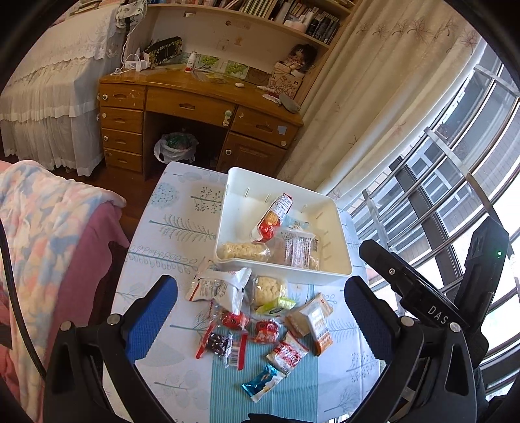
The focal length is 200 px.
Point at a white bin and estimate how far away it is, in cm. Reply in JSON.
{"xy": [250, 193], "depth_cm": 53.8}
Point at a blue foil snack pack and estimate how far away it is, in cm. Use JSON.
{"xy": [268, 379], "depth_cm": 27.8}
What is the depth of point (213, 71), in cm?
105.7
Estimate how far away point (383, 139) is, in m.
0.43
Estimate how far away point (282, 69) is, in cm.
99.4
